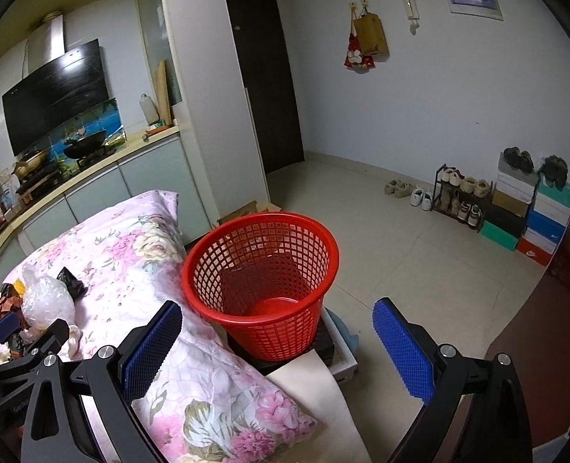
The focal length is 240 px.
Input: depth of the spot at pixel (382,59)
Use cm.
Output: 128.7 cm
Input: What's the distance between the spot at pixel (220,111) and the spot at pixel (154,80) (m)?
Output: 0.821 m
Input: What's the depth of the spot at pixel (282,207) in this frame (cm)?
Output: 172.6 cm
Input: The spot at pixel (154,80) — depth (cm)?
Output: 120.9 cm
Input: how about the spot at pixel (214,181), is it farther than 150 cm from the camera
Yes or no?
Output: No
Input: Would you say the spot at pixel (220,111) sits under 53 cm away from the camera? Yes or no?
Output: No
